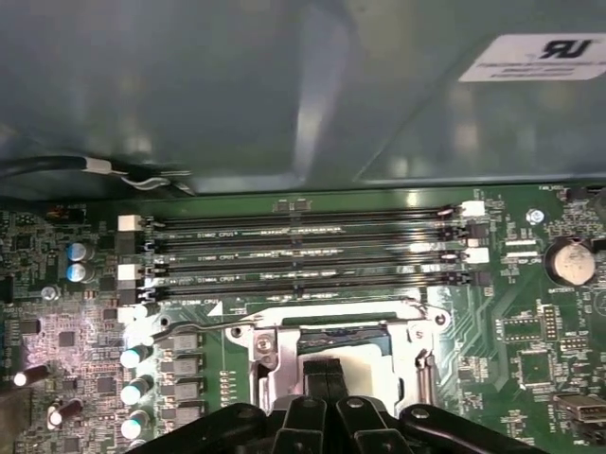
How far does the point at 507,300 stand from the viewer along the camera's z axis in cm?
17.8

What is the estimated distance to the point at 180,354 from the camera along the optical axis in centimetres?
16.6

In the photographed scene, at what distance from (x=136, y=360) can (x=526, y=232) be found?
0.189 m

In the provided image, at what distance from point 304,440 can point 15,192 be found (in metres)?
0.145

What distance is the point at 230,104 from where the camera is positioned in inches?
3.58

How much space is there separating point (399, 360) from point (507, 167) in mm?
96

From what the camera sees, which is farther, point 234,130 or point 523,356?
point 523,356

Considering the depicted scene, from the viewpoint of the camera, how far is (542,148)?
0.430 ft

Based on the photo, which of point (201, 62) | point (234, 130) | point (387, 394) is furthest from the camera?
point (387, 394)

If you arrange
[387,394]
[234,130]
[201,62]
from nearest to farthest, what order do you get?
[201,62] < [234,130] < [387,394]

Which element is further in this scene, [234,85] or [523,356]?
[523,356]

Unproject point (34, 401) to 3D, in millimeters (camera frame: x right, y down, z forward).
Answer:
(-116, 74, 161)

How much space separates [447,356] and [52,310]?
18.0cm

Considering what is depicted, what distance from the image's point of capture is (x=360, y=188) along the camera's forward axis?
17.8cm

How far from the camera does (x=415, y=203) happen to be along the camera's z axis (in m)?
0.178

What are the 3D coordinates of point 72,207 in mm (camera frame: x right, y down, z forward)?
(-105, -11, 171)

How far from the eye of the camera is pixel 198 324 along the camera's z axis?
0.553 ft

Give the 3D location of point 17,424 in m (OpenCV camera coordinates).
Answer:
(-0.119, 0.081, 0.156)

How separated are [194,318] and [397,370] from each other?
9.3 cm

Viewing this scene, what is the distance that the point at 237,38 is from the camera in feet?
0.214

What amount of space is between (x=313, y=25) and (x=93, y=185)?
12.6 cm

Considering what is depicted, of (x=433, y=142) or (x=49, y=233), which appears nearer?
(x=433, y=142)

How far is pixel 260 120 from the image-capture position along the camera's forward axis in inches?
3.98
